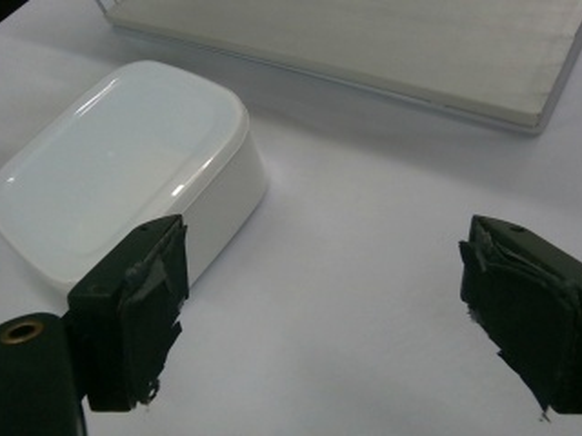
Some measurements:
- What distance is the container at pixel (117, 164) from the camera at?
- 19.5 centimetres
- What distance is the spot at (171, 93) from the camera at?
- 21.3 centimetres
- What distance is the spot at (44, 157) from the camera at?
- 21.0 centimetres
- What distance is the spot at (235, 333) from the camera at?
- 20.4 centimetres
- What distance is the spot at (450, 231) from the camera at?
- 20.6 centimetres
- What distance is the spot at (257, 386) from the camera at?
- 18.8 centimetres
